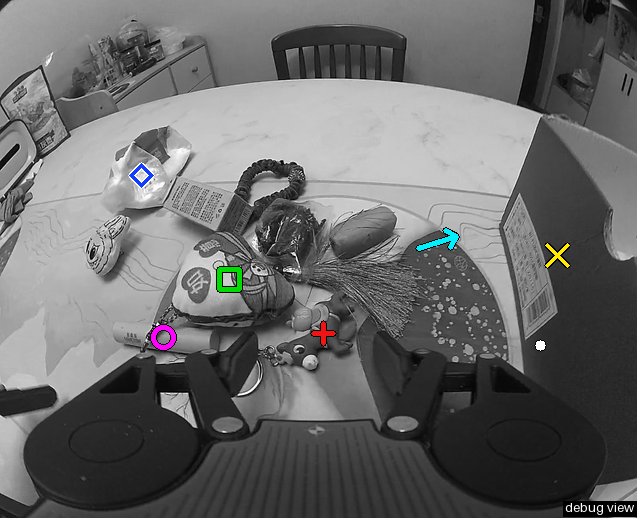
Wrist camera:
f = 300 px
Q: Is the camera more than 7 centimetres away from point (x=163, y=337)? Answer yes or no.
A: Yes
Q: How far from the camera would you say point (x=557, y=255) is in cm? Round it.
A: Estimated at 13 centimetres.
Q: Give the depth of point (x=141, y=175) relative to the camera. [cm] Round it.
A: I'd say 25 centimetres.
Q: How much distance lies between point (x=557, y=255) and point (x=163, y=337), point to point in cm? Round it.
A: It's about 24 centimetres.
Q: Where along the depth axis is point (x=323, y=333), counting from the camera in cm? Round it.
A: The depth is 17 centimetres.
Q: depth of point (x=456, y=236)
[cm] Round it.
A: Estimated at 22 centimetres.
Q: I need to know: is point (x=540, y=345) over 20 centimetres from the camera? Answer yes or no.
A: No
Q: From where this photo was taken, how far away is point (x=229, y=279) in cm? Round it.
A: It's 16 centimetres away.
